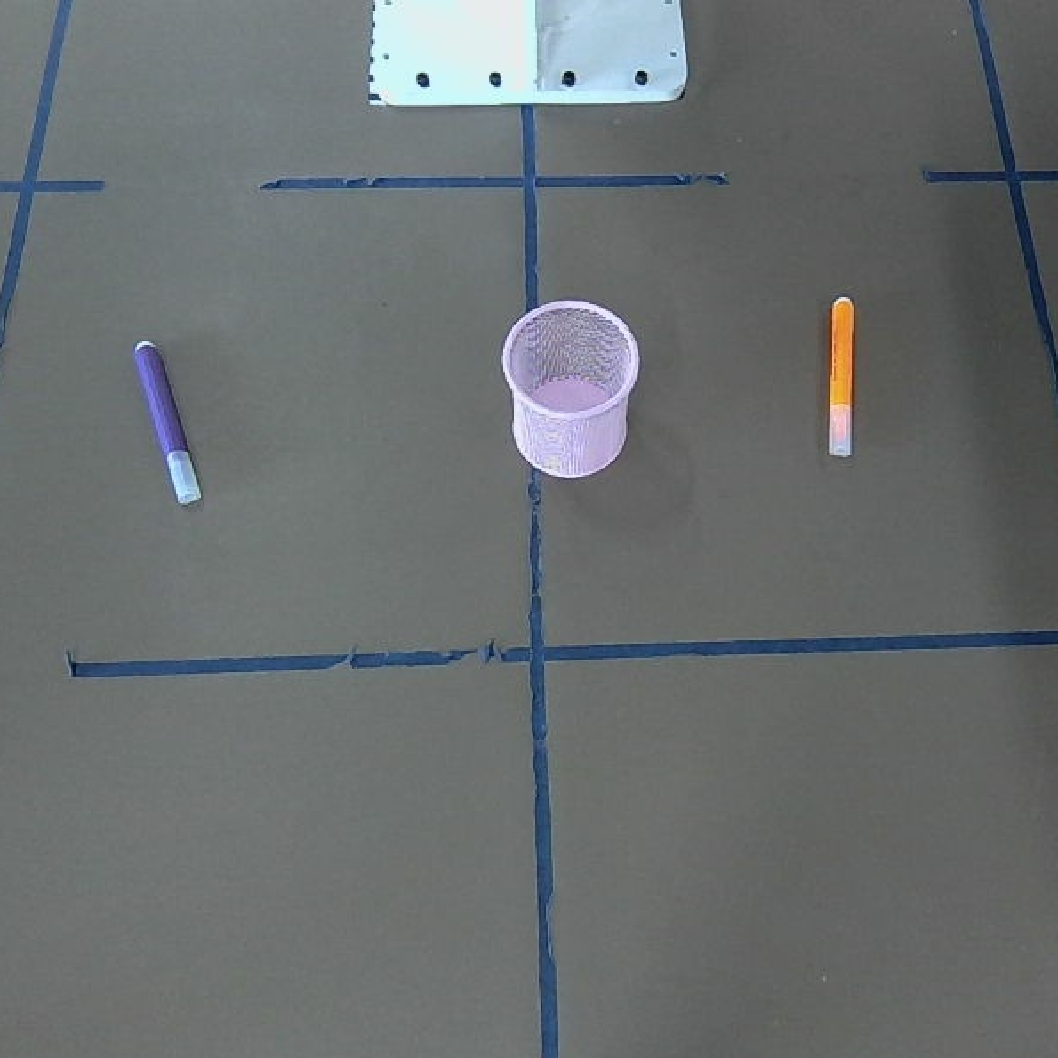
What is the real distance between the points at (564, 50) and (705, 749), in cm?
59.1
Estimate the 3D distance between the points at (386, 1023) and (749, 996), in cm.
22.0
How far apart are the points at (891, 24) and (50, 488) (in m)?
0.79
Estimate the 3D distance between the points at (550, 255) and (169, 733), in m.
0.45
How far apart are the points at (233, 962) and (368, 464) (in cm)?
34.3
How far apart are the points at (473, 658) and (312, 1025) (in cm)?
24.3
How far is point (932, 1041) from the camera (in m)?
0.75
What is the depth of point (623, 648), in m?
0.84
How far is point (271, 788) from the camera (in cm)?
78.9
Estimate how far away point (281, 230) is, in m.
0.96
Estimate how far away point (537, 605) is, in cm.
84.7
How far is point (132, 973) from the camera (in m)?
0.75
